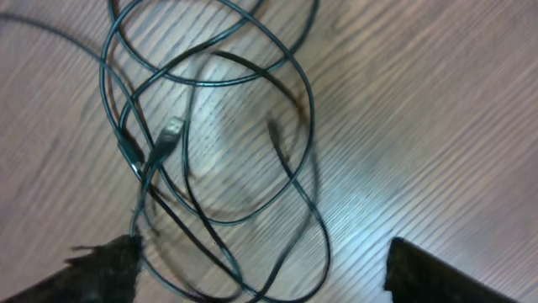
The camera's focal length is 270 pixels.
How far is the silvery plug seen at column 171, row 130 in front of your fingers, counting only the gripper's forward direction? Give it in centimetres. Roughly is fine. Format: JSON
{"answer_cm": 17}
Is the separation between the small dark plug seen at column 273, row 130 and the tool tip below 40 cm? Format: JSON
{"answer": true}
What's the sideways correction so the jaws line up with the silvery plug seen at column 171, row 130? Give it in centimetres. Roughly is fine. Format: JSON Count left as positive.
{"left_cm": 9}
